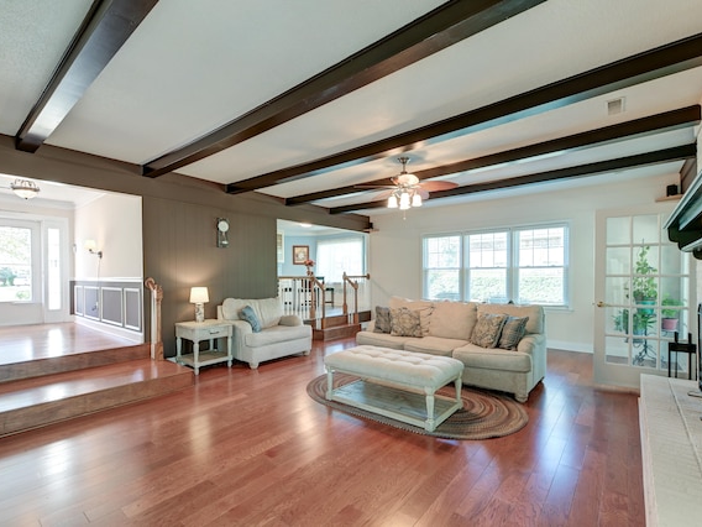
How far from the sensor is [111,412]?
11.6 ft

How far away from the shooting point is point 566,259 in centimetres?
595

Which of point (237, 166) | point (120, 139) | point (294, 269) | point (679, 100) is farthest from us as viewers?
point (294, 269)

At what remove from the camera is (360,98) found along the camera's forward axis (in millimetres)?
2798

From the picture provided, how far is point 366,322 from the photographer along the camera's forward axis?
26.8 feet

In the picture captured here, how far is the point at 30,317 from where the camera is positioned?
690cm

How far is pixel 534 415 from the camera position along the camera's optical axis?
10.9 feet

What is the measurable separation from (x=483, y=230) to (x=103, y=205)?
6.76 metres

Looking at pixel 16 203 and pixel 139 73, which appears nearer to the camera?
pixel 139 73

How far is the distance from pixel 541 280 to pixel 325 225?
14.0 ft

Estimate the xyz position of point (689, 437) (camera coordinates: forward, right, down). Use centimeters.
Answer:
(208, 202, 104)

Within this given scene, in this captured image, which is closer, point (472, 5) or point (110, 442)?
point (472, 5)

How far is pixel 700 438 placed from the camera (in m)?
2.04

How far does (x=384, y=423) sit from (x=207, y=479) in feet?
4.85

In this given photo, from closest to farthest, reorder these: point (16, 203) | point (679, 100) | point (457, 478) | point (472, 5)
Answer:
point (472, 5)
point (457, 478)
point (679, 100)
point (16, 203)

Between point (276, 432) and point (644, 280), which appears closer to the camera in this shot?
point (276, 432)

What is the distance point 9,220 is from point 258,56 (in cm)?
719

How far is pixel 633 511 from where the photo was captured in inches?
77.9

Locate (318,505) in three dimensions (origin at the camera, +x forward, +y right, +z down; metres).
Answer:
(2.11, -0.19, 1.41)

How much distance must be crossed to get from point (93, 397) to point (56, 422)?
1.04 feet

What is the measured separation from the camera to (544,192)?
6105mm

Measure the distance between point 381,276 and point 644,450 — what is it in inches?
247

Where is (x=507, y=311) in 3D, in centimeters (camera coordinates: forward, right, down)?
(439, 195, 59)
